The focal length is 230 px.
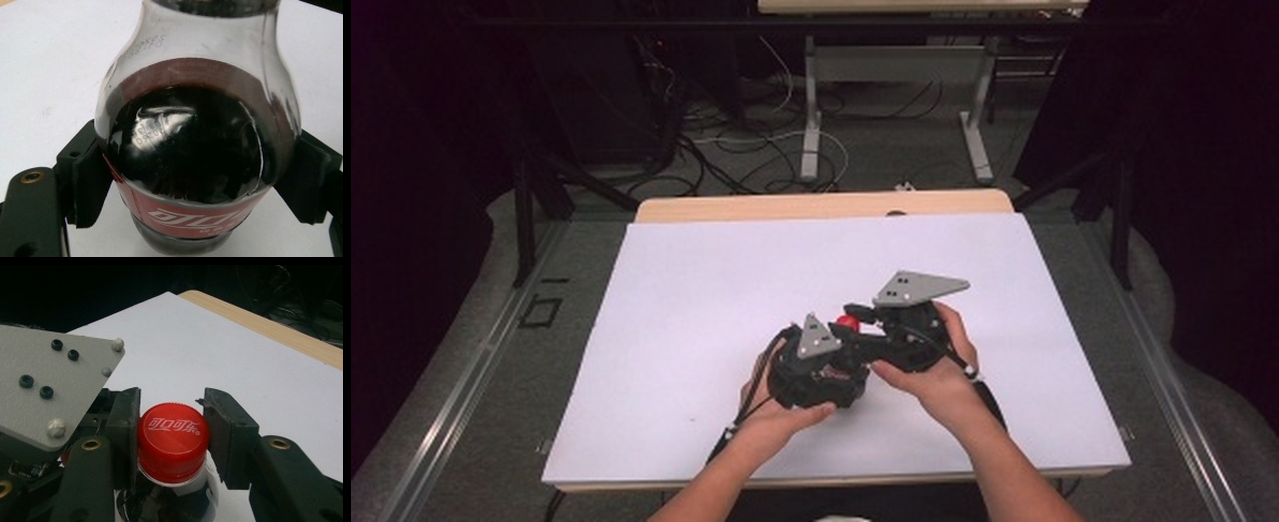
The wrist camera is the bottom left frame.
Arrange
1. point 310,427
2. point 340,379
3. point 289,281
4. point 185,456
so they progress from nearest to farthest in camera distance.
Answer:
point 185,456
point 310,427
point 340,379
point 289,281

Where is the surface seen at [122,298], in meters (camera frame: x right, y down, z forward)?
(-0.300, -0.583, 1.406)

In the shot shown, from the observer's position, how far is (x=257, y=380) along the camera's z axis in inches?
15.22

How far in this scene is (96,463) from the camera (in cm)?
7.2

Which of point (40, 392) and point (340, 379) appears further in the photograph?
point (340, 379)

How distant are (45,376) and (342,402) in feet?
1.34

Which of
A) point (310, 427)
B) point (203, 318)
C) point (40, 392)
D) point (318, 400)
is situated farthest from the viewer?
point (203, 318)

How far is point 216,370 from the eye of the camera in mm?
402

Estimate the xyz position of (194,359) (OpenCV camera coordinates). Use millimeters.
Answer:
(40, -60, 421)

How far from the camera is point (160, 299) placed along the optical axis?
1.916ft

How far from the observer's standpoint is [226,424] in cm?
9.6

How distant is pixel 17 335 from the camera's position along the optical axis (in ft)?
0.21

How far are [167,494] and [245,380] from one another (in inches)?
12.06

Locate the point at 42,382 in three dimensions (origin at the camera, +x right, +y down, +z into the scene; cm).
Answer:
(-3.6, -0.3, 6.1)

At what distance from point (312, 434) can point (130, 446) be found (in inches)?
11.95

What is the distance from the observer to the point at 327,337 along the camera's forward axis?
159.8 centimetres

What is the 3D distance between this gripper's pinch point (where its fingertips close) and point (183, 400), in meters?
0.24

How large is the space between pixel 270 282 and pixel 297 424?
1.90 metres

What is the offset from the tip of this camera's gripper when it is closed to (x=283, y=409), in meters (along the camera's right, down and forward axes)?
(0.160, 0.016, 0.234)

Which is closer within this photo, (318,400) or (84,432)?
(84,432)

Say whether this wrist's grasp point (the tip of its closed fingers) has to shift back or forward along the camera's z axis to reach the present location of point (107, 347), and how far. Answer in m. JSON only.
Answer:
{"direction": "back", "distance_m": 0.029}

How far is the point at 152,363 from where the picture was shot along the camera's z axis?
0.41 m

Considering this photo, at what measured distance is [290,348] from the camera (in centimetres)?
44.6

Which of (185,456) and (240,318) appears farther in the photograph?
(240,318)

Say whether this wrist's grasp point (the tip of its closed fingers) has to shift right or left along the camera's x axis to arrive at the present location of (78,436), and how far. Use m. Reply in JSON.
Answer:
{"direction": "left", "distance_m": 0.050}

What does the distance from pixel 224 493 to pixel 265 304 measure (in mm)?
1791

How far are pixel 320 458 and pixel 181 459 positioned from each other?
267 mm
